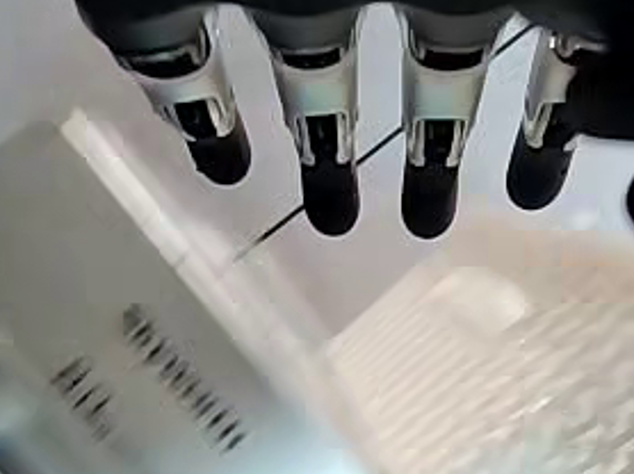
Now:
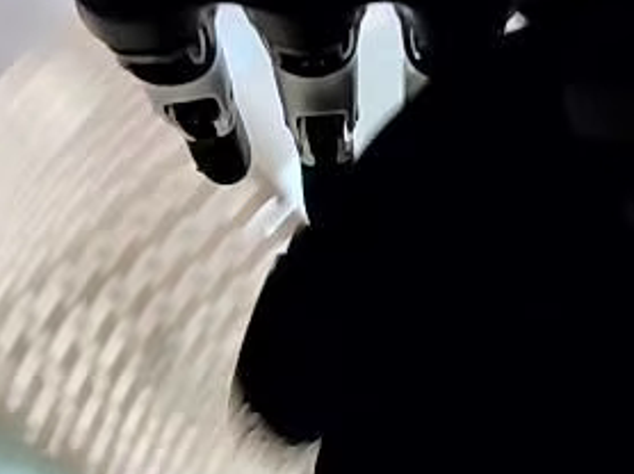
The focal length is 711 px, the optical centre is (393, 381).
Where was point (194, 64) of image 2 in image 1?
on the gripper
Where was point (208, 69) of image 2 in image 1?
on the gripper
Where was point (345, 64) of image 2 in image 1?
on the gripper
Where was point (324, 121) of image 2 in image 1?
on the gripper
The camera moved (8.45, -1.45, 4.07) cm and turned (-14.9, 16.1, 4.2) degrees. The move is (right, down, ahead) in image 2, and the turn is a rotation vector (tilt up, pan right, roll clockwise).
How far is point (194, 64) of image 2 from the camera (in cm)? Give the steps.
In image 1: it moves with the camera, so can't triangulate
Depth by eye ~ 14.1 cm
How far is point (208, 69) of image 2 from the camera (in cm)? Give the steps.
In image 1: it moves with the camera, so can't triangulate
Depth by eye ~ 14.8 cm
